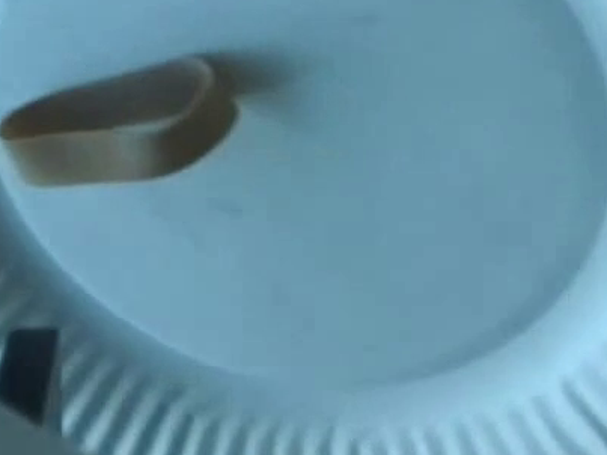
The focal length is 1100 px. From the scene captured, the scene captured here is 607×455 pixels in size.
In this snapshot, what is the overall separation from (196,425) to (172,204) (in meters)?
0.065

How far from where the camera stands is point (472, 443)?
272 millimetres

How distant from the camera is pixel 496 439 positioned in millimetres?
268

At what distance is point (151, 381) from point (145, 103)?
0.098 metres

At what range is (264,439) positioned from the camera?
0.287m

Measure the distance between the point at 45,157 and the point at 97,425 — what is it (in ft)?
0.283

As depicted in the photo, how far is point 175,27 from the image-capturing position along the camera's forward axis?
8.84 inches

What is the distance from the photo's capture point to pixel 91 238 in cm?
27.2

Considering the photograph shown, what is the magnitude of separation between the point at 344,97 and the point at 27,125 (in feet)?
0.221

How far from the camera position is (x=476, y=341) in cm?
26.4

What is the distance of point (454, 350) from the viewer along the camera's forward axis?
0.875 feet

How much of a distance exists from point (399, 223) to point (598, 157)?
0.045m

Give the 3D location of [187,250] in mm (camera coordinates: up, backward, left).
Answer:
(-6, -268, 29)

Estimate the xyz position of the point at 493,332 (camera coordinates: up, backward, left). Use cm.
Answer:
(-2.4, -26.1, -4.2)

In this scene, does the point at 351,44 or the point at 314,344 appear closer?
the point at 351,44

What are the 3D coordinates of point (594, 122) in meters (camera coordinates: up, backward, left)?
(0.020, -0.222, -0.055)

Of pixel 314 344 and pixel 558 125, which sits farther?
pixel 314 344

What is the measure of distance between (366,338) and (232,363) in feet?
0.125

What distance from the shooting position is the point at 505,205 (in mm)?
240

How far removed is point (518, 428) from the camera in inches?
10.41
